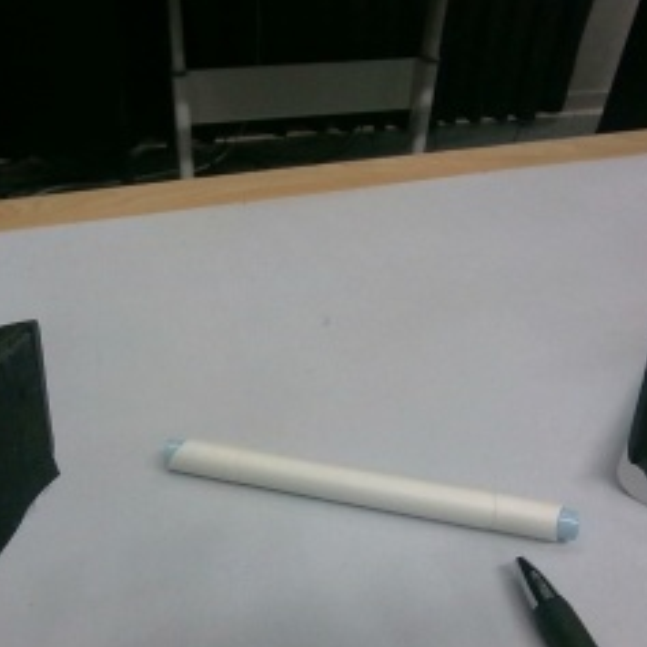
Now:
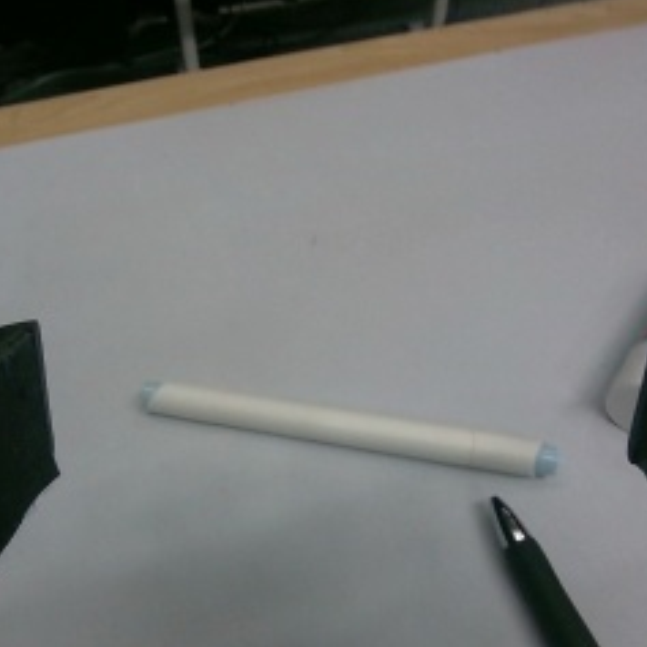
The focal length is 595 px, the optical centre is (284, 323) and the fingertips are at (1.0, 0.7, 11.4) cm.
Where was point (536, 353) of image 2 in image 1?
[546, 427]
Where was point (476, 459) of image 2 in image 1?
[498, 522]
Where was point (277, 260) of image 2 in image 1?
[291, 337]
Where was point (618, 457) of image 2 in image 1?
[632, 522]
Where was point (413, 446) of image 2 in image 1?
[436, 506]
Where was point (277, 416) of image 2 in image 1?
[299, 474]
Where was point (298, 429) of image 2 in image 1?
[320, 488]
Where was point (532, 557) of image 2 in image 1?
[561, 614]
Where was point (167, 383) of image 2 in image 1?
[190, 440]
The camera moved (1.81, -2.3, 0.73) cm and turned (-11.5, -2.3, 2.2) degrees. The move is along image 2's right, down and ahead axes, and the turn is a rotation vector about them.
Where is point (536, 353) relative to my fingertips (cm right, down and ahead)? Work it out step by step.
Match in image 1: (546, 427)
Lens distortion: small
Corrected for the turn = (546, 427) rotated by (11.5, 2.3, -2.2) degrees = (573, 297)
Disparity in y = 297 - 353 = -56 px
Pixels from centre = 297 - 323 = -26 px
Depth = (focal length * move down - pixels from centre * move ahead) / disparity = (595 * (-2.3) - (-26) * 0.73) / (-56) = (-1368.5 - (-18.98)) / (-56) = -1349.52 / (-56) = 24.1 cm
Right of the camera = (x - centre x) * depth / focal length = (536 - 284) * 24.1 / 595 = 10.2 cm
Down from the camera = (y - centre y) * depth / focal length = (353 - 323) * 24.1 / 595 = 1.2 cm
Offset = (right, down, depth) - fingertips = (10.2, 1.2, 24.1) - (1.0, 0.7, 11.4) = (9.2, 0.5, 12.7) cm
Between the fingers? no
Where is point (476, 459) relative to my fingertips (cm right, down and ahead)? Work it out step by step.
Match in image 1: (498, 522)
Lens distortion: small
Corrected for the turn = (498, 522) rotated by (11.5, 2.3, -2.2) degrees = (520, 390)
Disparity in y = 390 - 459 = -69 px
Pixels from centre = 390 - 323 = 67 px
Depth = (focal length * move down - pixels from centre * move ahead) / disparity = (595 * (-2.3) - 67 * 0.73) / (-69) = (-1368.5 - 48.91) / (-69) = -1417.41 / (-69) = 20.5 cm
Right of the camera = (x - centre x) * depth / focal length = (476 - 284) * 20.5 / 595 = 6.6 cm
Down from the camera = (y - centre y) * depth / focal length = (459 - 323) * 20.5 / 595 = 4.7 cm
Offset = (right, down, depth) - fingertips = (6.6, 4.7, 20.5) - (1.0, 0.7, 11.4) = (5.6, 4.0, 9.1) cm
Between the fingers? no
